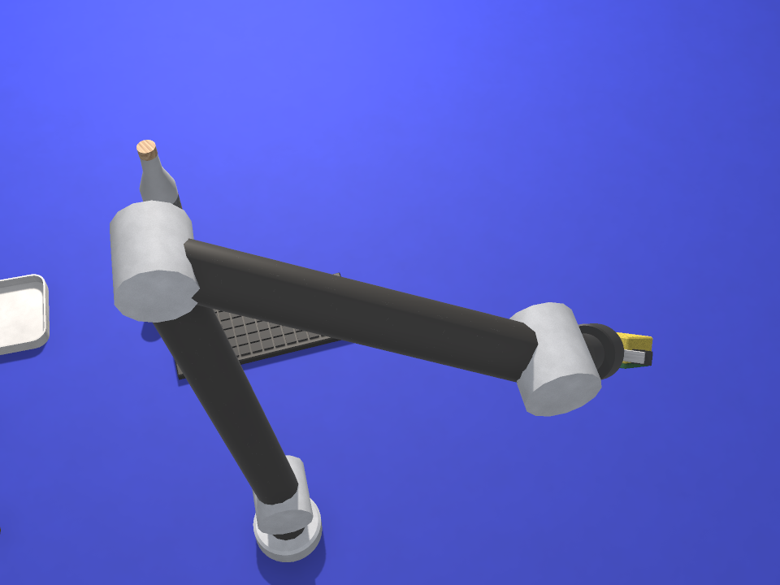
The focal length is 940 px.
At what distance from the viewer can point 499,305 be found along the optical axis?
62.63 inches

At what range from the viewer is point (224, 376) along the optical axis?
3.124 feet

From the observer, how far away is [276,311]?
81.8 centimetres

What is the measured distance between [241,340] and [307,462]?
0.242 metres

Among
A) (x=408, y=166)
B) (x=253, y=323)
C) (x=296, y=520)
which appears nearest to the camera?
(x=296, y=520)

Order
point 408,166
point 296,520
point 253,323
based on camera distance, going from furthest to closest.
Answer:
point 408,166 → point 253,323 → point 296,520

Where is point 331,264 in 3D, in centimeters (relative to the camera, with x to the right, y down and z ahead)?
(-10.2, -4.9, 164.3)

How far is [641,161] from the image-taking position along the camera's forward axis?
5.886 ft

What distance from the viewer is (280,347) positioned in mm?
1524

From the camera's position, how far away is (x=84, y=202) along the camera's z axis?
172.9 centimetres

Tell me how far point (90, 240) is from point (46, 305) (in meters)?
0.159

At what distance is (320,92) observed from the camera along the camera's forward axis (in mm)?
1909

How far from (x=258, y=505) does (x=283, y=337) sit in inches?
14.56

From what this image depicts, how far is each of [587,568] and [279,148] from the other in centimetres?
96.6

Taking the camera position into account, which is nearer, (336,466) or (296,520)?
(296,520)

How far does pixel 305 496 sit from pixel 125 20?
1274 millimetres

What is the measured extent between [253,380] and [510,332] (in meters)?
0.741

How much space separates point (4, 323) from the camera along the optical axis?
1.564 m

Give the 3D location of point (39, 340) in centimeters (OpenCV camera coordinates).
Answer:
(-57.2, 7.8, 152.8)

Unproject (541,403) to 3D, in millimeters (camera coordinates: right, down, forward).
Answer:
(138, 101, 855)

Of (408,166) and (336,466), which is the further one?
(408,166)

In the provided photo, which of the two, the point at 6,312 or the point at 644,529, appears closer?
the point at 644,529

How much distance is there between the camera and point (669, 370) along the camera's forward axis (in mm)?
1515
